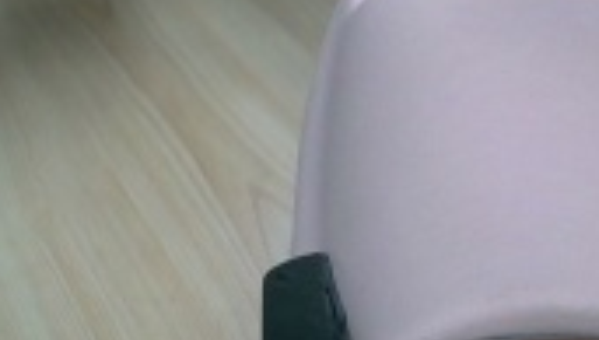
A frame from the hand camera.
### What's the depth to the spot at (271, 148)? In inches, please.
11.5

### Can you tell how far the spot at (82, 250) is from the camera? In inches, please.
10.9

### In terms of distance from the camera, does the spot at (204, 92) exceed the spot at (408, 264)? Write 1 for yes and 0 for no.
1

### how much deeper in the frame is the spot at (215, 148) than the spot at (429, 331)
In inches, please.
8.4

### Depth to the spot at (152, 236), please. In inches, please.
10.8

### Let me check the distance from the spot at (82, 250) to the spot at (429, 331). In inches, please.
8.5

